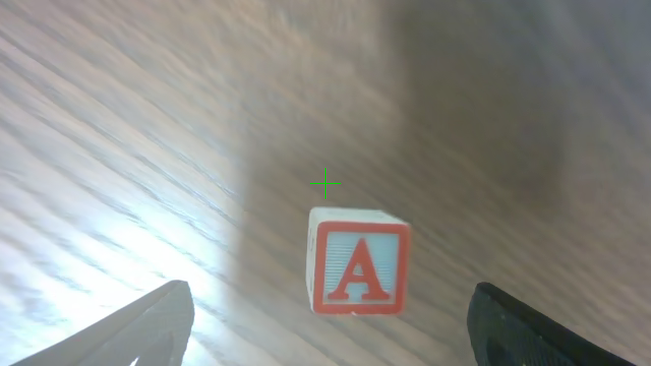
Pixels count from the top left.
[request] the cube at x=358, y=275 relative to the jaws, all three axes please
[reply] Right 0.010 meters / up 0.002 meters / forward 0.008 meters.
